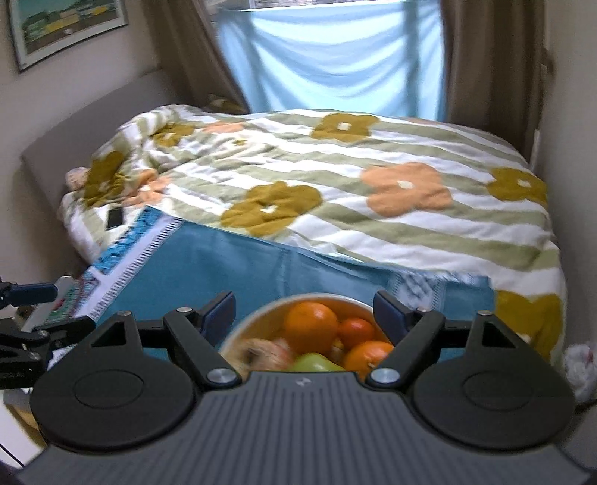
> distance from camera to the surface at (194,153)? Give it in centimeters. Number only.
115.8
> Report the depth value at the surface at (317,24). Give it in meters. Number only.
1.196
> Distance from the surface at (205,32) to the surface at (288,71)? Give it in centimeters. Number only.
59.3
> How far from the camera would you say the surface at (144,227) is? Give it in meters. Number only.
0.510
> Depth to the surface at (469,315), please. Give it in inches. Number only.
11.0
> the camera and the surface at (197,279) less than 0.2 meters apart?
no
